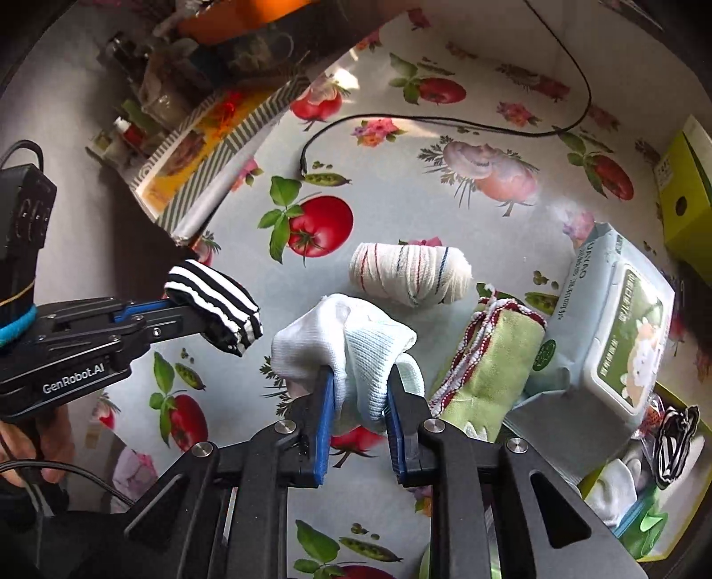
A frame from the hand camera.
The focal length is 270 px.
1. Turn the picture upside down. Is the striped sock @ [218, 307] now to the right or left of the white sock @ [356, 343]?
right
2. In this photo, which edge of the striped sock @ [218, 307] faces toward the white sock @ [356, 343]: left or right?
right
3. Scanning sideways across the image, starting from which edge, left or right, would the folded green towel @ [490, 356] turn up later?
left
